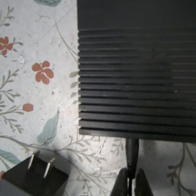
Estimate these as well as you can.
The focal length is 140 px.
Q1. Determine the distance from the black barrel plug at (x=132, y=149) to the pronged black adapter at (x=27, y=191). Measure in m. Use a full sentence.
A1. The black barrel plug at (x=132, y=149) and the pronged black adapter at (x=27, y=191) are 0.068 meters apart.

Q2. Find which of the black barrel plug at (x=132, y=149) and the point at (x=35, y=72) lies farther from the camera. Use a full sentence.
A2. Comparing how far the black barrel plug at (x=132, y=149) and the point at (x=35, y=72) are from the camera, the farther is the point at (x=35, y=72).

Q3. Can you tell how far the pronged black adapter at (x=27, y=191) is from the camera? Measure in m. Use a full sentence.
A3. The distance from the camera to the pronged black adapter at (x=27, y=191) is 0.102 meters.

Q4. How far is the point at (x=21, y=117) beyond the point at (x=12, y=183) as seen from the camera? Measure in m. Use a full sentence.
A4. The point at (x=21, y=117) sits deeper in the scene than the point at (x=12, y=183), by 0.025 meters.

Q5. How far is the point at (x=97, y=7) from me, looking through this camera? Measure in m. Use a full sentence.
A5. The distance between the lens and the point at (x=97, y=7) is 0.075 meters.

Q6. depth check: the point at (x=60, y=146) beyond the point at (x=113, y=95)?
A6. Yep.

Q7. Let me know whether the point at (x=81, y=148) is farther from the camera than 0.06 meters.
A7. Yep.

